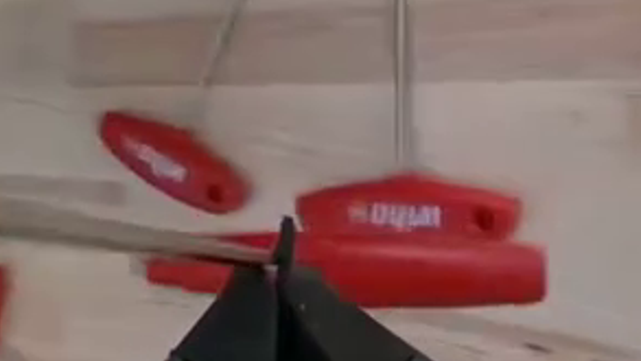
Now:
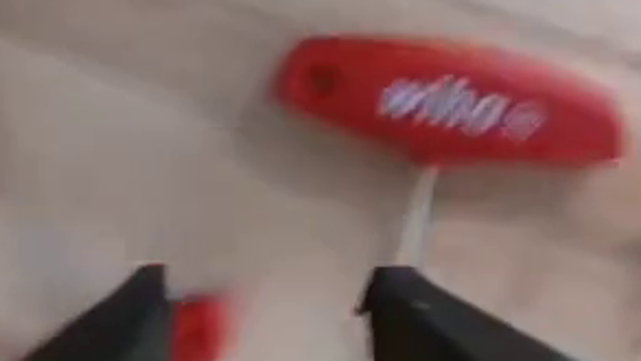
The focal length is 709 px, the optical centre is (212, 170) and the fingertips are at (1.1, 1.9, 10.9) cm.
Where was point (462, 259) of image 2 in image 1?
[582, 114]
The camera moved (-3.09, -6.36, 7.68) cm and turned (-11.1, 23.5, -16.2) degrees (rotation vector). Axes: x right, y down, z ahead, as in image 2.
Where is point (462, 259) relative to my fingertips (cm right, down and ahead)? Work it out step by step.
Match in image 1: (582, 114)
Lens distortion: small
Without the rotation = (582, 114) rotated by (11.1, -23.5, 16.2) degrees = (288, 45)
Shift in y = 45 - 259 = -214 px
Pixels from centre = 45 - 170 = -125 px
Depth = (focal length * move down - pixels from centre * move ahead) / shift = (709 * (-6.36) - (-125) * 7.68) / (-214) = (-4509.24 - (-960)) / (-214) = -3549.24 / (-214) = 16.6 cm
Right of the camera = (x - centre x) * depth / focal length = (462 - 212) * 16.6 / 709 = 5.9 cm
Down from the camera = (y - centre y) * depth / focal length = (259 - 170) * 16.6 / 709 = 2.1 cm
Offset = (right, down, depth) - fingertips = (5.9, 2.1, 16.6) - (1.1, 1.9, 10.9) = (4.8, 0.2, 5.7) cm
Between the fingers? no
